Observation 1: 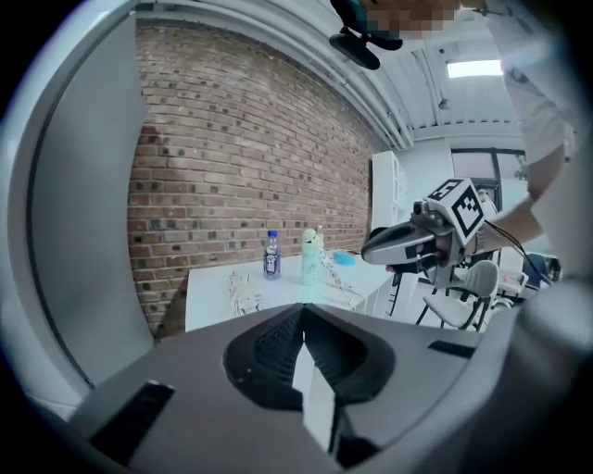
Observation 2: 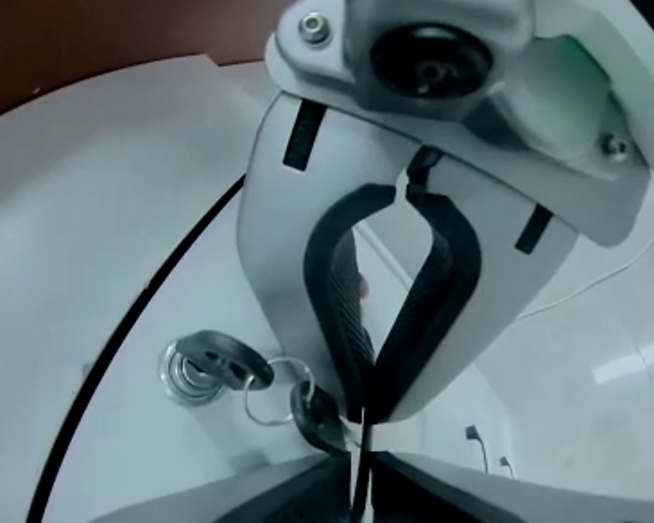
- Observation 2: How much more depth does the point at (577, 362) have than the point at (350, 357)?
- approx. 25 cm
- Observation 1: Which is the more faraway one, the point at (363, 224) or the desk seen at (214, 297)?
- the point at (363, 224)
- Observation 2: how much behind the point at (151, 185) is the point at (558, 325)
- approx. 20 cm
